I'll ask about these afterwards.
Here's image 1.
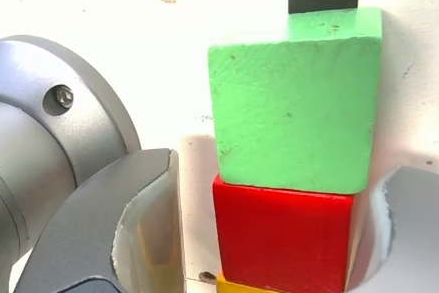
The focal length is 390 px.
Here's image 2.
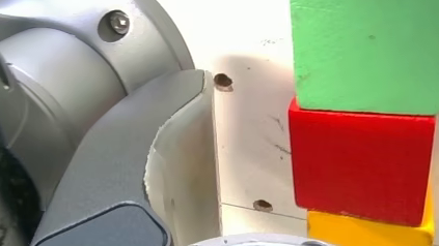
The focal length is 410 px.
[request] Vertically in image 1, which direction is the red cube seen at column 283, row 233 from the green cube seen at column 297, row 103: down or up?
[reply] down
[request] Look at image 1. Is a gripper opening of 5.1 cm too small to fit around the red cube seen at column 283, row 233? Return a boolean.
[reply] false
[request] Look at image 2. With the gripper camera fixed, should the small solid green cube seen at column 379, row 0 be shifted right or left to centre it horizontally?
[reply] left
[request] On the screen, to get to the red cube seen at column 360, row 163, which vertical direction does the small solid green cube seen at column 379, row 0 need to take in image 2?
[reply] down
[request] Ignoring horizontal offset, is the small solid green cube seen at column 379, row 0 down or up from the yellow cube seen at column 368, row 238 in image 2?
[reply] up
